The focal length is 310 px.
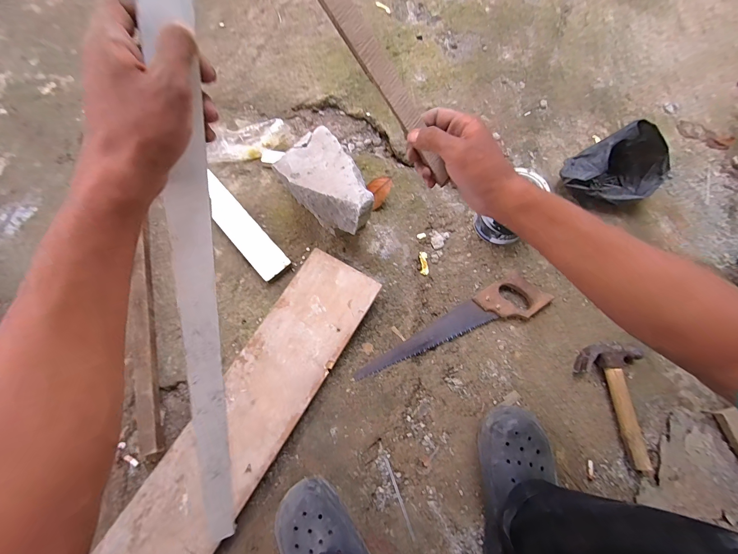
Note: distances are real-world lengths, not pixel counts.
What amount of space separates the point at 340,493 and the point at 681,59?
4.528ft

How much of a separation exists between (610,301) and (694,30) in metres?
1.186

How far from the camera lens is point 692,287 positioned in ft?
0.834

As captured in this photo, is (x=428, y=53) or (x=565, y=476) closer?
(x=565, y=476)

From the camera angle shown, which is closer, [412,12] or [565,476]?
[565,476]

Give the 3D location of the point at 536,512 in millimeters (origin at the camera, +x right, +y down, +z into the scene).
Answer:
(222, 313, 415)

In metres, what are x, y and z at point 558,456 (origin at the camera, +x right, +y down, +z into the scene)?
(0.347, 0.329, 0.573)

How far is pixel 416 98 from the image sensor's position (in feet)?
2.835

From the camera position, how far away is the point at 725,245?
28.37 inches

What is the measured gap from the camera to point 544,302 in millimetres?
653

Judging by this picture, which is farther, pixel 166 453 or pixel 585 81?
pixel 585 81

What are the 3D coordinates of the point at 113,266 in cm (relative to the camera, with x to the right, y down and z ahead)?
(-16.5, -0.7, 20.2)

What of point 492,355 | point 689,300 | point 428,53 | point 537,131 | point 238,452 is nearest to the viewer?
point 689,300

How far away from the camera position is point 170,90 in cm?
19.5

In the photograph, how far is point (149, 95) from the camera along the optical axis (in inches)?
7.57

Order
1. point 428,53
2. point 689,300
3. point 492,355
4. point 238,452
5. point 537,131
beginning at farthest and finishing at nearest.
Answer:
point 428,53, point 537,131, point 492,355, point 238,452, point 689,300

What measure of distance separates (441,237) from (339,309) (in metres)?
0.293

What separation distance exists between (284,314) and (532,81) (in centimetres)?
92.1

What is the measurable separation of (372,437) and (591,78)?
1083 millimetres

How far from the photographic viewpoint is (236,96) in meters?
0.855

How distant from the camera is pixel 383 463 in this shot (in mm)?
576

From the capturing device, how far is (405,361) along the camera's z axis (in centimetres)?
62.5

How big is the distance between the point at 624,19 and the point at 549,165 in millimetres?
607
